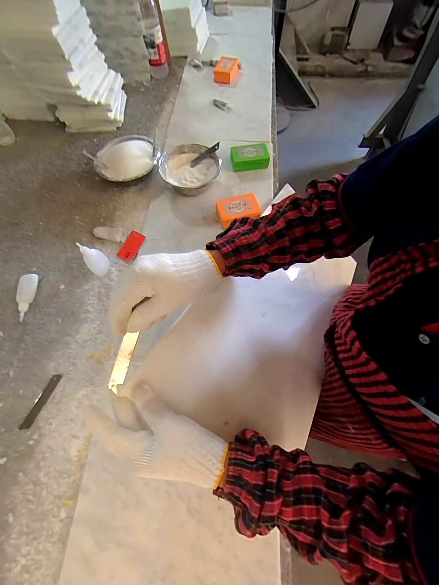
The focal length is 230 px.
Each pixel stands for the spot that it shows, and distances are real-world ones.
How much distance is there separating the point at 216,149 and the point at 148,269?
0.467 m

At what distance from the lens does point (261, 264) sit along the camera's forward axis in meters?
0.319

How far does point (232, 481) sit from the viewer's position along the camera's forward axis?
0.242m

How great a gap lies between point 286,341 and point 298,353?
3.3cm

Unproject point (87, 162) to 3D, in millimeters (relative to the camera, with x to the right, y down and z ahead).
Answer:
(-374, -368, 661)

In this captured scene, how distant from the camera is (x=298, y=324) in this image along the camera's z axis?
0.483m

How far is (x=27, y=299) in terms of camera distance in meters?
0.486

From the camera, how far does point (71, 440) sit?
39.6cm

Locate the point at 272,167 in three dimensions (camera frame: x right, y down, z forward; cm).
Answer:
(14.0, -33.4, 62.1)

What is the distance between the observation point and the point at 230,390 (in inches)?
14.54

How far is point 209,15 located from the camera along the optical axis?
1.037 metres

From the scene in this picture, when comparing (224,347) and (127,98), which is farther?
(127,98)

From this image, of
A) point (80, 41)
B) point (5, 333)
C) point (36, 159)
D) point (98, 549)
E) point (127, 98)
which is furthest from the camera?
point (127, 98)

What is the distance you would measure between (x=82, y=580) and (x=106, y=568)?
0.033 metres

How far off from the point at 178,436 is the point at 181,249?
379 millimetres

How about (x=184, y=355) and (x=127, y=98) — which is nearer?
(x=184, y=355)

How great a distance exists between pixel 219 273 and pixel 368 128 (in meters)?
1.849

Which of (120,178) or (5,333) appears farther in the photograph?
(120,178)

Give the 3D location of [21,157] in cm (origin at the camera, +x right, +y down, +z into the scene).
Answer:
(-58.2, -39.6, 68.6)

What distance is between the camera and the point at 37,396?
1.395ft

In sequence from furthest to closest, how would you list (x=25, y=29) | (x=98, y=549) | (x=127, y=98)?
(x=127, y=98), (x=25, y=29), (x=98, y=549)

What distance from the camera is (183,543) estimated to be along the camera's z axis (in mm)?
333

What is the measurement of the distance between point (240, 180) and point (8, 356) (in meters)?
0.643
